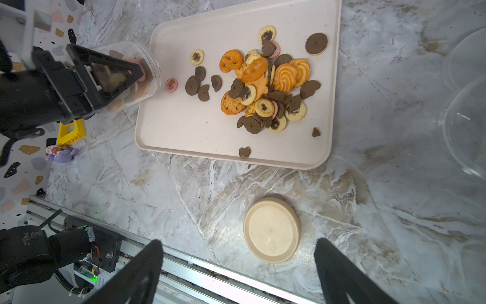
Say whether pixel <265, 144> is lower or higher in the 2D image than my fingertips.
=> higher
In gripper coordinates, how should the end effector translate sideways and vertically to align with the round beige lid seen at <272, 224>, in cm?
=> 4.6 to the right / 11.0 down
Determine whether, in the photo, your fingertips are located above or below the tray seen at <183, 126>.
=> below
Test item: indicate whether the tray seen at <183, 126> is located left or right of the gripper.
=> left
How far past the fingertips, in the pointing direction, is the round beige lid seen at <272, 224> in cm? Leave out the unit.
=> 11.3
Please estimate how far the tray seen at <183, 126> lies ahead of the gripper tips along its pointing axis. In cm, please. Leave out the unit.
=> 26.1
